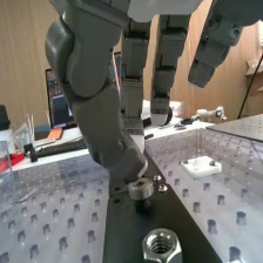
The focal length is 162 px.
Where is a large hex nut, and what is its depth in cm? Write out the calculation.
Pixel: (161, 245)
Edges: (142, 245), (180, 245)
Size in the image = 180 - 142 = 38 px
Physical size ≈ 1.9 cm
Distance from the camera = focal length * physical size / size in the image = 162 * 1.9 / 38 = 8.1 cm
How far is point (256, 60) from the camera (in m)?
2.75
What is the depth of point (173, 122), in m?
1.04
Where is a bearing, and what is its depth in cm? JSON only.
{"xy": [140, 188], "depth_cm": 14.4}
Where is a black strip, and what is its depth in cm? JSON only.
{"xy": [131, 226], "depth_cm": 12.8}
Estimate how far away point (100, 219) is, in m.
0.16
